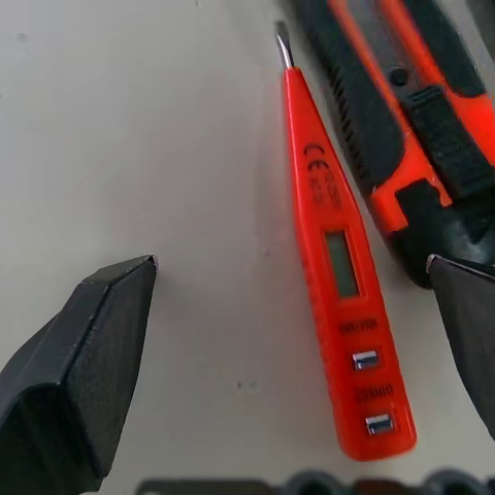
Planning a pinch grasp: is the screwdriver at x=374, y=422 narrower than the 3 cm finger gap?
A) No
B) Yes
Answer: B)
Please, the length of the screwdriver at x=374, y=422?
A) 7.8 cm
B) 18.3 cm
C) 11.9 cm
D) 28.0 cm
Answer: C)
